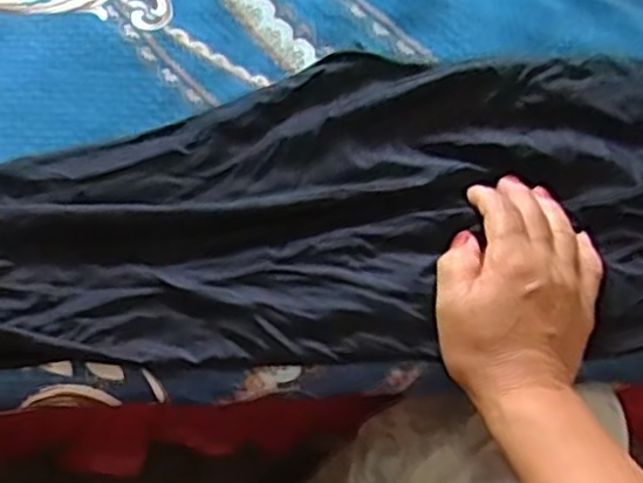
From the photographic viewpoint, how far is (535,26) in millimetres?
591

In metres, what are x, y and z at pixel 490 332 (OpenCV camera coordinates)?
(0.088, 0.053, 0.453)

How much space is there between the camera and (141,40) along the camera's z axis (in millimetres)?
498

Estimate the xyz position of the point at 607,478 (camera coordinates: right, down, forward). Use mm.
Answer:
(133, 119, 403)

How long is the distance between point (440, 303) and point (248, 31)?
0.23 meters

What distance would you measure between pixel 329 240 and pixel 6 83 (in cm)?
23.0

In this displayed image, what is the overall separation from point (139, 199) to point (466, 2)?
0.28 m

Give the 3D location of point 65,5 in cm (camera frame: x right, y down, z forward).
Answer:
(-17.6, -16.2, 49.0)

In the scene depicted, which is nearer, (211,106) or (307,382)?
(307,382)

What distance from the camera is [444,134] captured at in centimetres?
53.1

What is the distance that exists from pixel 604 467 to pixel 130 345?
248 millimetres

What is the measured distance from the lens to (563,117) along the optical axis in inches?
21.83

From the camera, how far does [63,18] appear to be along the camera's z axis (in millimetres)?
481

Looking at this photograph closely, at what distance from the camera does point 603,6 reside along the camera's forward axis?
615mm

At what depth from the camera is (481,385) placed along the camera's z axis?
452 millimetres

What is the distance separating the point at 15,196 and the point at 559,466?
0.33m

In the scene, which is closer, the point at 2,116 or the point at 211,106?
the point at 2,116

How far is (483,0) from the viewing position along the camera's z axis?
588 mm

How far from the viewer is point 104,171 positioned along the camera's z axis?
0.45 meters

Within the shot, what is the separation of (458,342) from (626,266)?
0.13m
